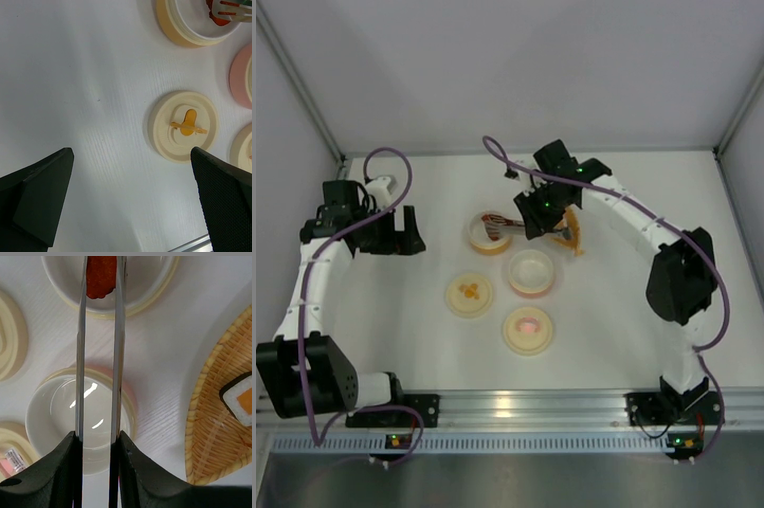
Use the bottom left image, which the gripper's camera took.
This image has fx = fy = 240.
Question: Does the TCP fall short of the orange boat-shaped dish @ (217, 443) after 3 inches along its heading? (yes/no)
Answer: no

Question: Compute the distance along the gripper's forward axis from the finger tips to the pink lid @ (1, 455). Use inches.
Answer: About 2.6 inches, forward only.

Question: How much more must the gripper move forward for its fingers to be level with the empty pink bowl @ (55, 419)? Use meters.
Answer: Estimated 0.084 meters.

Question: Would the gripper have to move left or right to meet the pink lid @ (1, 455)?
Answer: Left for the pink lid @ (1, 455).

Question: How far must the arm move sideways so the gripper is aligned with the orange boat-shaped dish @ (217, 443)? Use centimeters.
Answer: About 12.4 centimeters to the right.

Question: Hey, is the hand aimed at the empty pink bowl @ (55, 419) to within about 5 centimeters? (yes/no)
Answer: no

